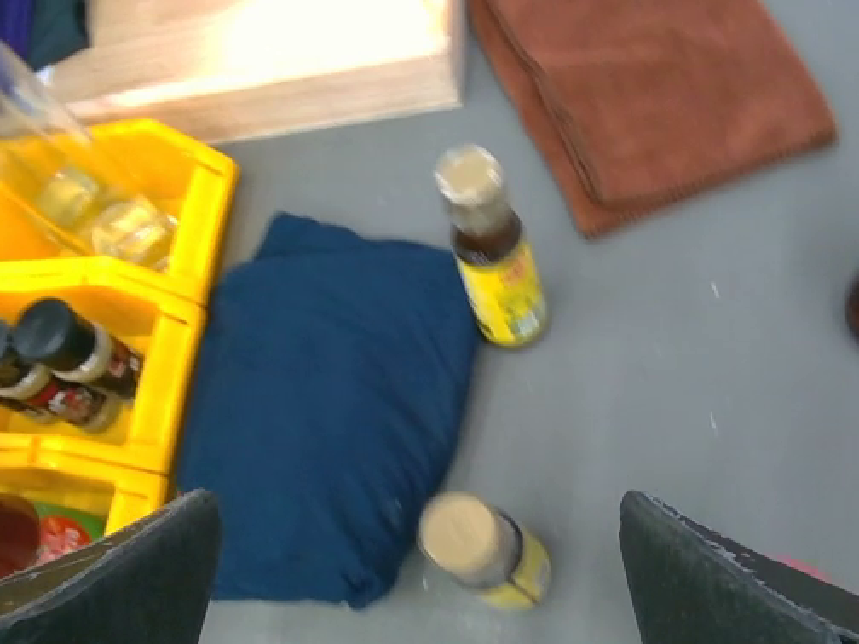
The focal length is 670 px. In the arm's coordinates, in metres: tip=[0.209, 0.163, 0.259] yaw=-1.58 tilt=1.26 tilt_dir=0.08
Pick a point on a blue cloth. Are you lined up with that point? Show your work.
Blue cloth: pixel (328, 396)
Spot straight below the gripper: (502, 577)
Error right in the picture ≈ -0.114 m
Error up in the picture ≈ 0.121 m
Picture right, in the arm's axes = (cos(yaw), sin(yaw)) = (cos(-1.58), sin(-1.58)) = (-0.009, -1.000)
Picture up, in the arm's axes = (-sin(yaw), cos(yaw)) = (1.000, -0.009)
Move = error right · picture right + error up · picture up = -0.114 · (-0.009, -1.000) + 0.121 · (1.000, -0.009) = (0.122, 0.113) m
New position = tip + move = (0.209, 0.163) + (0.122, 0.113) = (0.331, 0.276) m
Length of the move = √(0.122² + 0.113²) = 0.166 m
Lined up (within 0.02 m)? 0.166 ≥ 0.02, so no
